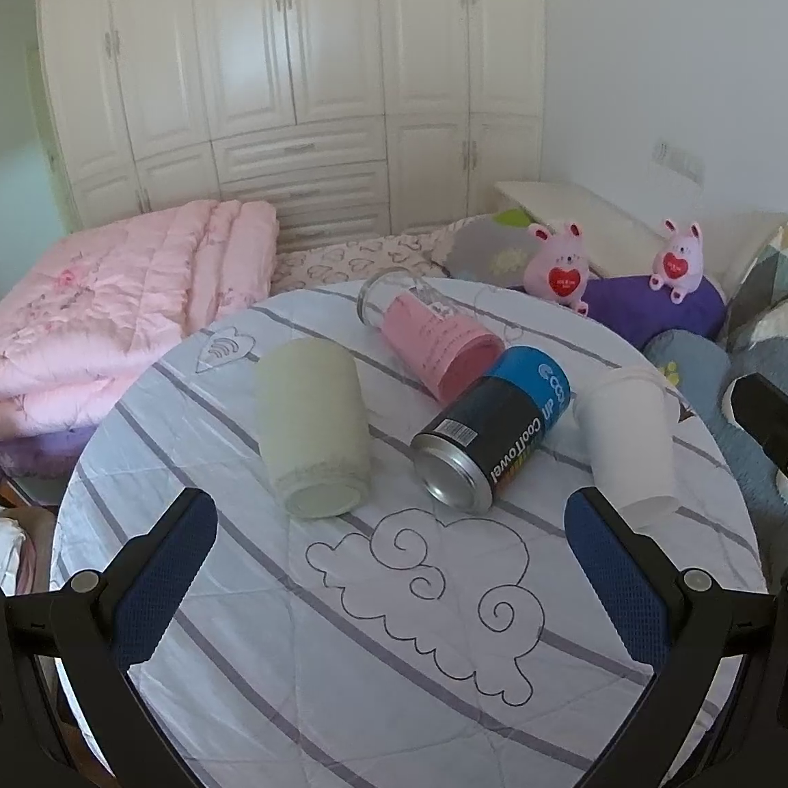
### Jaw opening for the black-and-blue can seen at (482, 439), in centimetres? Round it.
around 6 cm

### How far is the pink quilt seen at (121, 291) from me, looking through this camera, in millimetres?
around 865 mm

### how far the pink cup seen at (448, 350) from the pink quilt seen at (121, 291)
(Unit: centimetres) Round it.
around 91 cm

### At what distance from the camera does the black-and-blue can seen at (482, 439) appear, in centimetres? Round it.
around 23 cm

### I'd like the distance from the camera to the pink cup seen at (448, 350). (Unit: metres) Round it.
around 0.30 m

